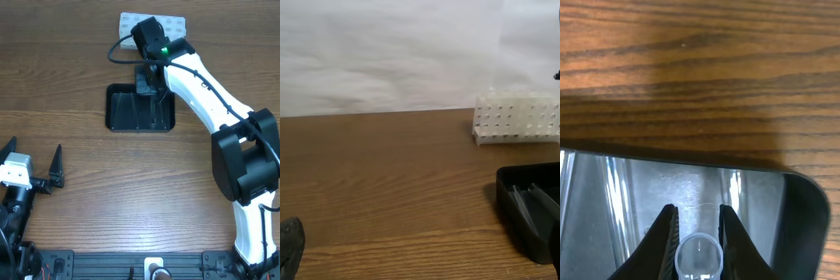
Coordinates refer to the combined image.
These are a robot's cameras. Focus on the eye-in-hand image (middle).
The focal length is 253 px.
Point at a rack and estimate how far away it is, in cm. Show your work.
Location: (523, 117)
Endpoints: (523, 91), (524, 141)
Size in pixels = √((524 - 523)² + (141 - 91)²) = 50 px
Physical size ≈ 10.1 cm
Distance from the camera = focal length × physical size / size in pixels = 253 × 10.1 / 50 = 51.1 cm
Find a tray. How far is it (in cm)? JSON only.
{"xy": [523, 228], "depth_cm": 28.3}
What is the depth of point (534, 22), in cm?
58.0
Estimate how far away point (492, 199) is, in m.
0.365
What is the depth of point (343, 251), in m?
0.286
